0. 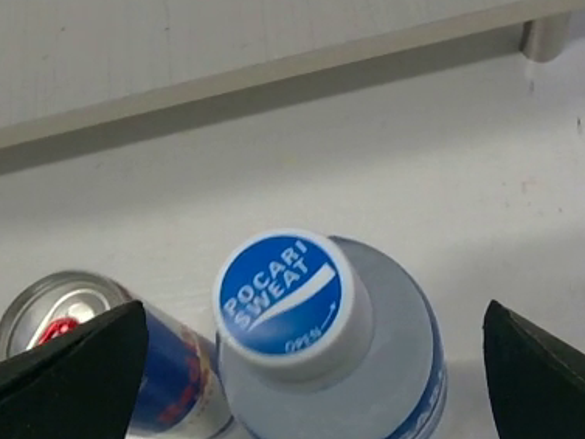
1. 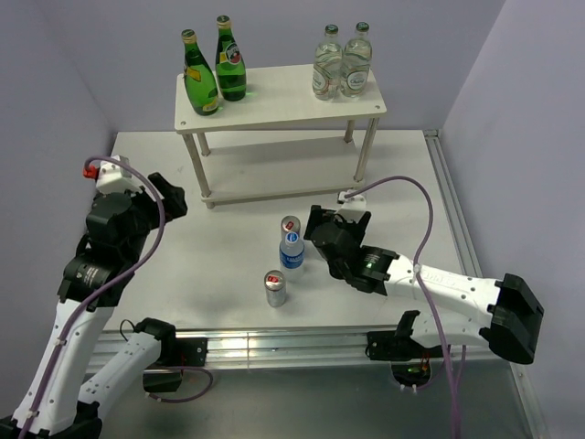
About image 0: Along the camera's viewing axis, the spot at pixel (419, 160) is 353 mm out.
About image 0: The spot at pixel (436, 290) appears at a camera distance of 319 mm.
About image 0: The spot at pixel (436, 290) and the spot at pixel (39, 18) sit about 282 mm from each other.
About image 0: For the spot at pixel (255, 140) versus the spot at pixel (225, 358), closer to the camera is the spot at pixel (225, 358).
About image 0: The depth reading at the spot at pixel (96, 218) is 388 mm.
